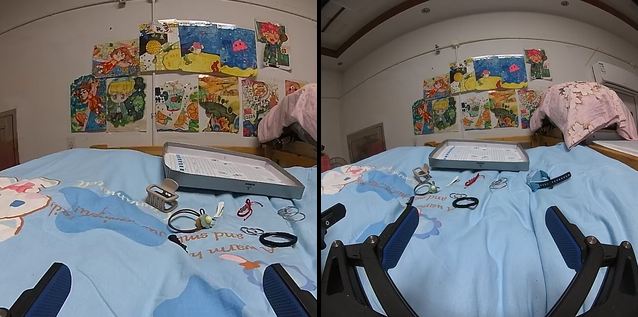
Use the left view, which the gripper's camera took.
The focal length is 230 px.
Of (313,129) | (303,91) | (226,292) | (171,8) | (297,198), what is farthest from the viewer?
(171,8)

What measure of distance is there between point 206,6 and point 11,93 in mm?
1486

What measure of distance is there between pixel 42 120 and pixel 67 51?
1.638 ft

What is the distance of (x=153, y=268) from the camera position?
0.224 m

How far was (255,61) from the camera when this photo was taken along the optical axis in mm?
1322

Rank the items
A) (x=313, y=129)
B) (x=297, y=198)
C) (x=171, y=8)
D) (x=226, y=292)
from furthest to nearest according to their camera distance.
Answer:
(x=171, y=8) → (x=313, y=129) → (x=297, y=198) → (x=226, y=292)

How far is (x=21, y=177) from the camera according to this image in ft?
1.495

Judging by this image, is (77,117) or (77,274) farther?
(77,117)

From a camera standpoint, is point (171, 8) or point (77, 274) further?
point (171, 8)

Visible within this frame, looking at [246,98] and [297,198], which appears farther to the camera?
[246,98]

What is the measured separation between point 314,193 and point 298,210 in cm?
11.8

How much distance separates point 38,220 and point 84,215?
2.60 inches

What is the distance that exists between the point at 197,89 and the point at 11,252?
4.405 feet

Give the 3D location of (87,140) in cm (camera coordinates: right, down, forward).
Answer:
(-45.4, -12.5, 144.4)

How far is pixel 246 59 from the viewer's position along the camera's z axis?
4.349ft

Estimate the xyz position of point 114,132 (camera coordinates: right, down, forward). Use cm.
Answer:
(-27.5, -16.6, 142.9)

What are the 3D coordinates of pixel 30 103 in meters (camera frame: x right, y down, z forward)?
(-0.902, -0.423, 1.433)

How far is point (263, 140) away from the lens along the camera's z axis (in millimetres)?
1214

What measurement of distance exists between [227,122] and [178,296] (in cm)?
131.4

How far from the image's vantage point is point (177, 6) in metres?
1.309

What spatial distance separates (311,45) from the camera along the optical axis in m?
1.271

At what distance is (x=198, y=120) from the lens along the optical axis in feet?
4.570

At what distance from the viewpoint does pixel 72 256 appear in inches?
8.62
